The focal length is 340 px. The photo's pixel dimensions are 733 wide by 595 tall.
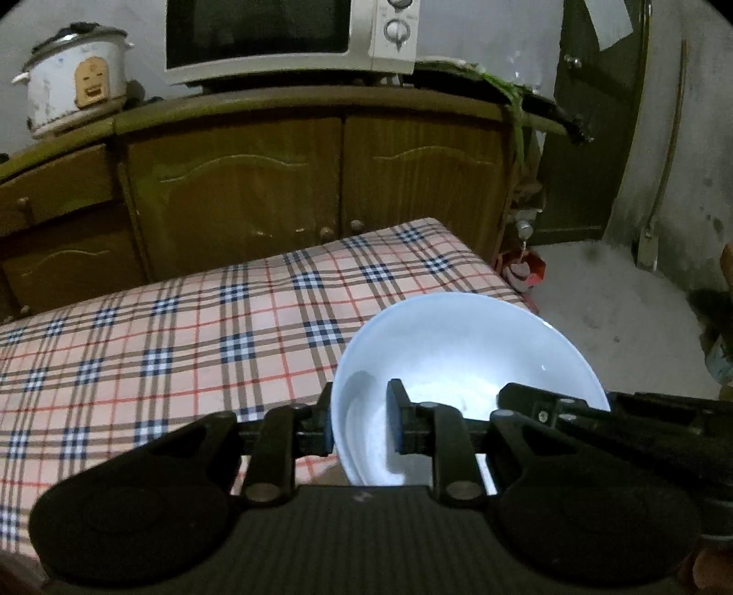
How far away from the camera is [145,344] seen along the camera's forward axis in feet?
1.13

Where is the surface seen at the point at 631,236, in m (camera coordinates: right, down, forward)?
(1.705, -0.490, 1.679)

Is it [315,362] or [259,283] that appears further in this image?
[259,283]

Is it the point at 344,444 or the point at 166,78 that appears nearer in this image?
the point at 344,444

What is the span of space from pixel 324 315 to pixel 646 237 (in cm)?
215.7

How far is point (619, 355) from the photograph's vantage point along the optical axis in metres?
1.01

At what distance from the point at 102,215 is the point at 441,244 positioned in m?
0.59

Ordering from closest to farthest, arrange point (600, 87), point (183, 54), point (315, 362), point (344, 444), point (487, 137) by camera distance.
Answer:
point (344, 444), point (315, 362), point (183, 54), point (487, 137), point (600, 87)

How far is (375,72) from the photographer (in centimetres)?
51.8

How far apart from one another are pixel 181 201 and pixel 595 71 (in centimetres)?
169.9

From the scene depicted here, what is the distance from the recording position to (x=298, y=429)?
0.10 m

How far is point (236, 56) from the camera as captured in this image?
423 mm

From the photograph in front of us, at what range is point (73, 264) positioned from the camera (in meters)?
0.47

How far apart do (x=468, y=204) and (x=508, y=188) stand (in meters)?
0.10

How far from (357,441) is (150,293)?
42.7 centimetres

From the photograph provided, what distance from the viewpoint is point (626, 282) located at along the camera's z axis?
140.8 centimetres

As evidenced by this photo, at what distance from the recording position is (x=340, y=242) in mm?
574

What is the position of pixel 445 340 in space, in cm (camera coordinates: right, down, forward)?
(4.1, 1.5, 17.7)

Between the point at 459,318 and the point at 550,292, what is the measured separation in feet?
4.26

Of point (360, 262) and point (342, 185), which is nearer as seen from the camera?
point (360, 262)

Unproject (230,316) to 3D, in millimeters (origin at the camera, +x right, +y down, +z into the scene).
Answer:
(-164, 4, 393)

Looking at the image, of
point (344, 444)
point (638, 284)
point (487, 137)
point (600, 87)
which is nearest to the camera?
point (344, 444)

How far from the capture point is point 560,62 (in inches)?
36.43
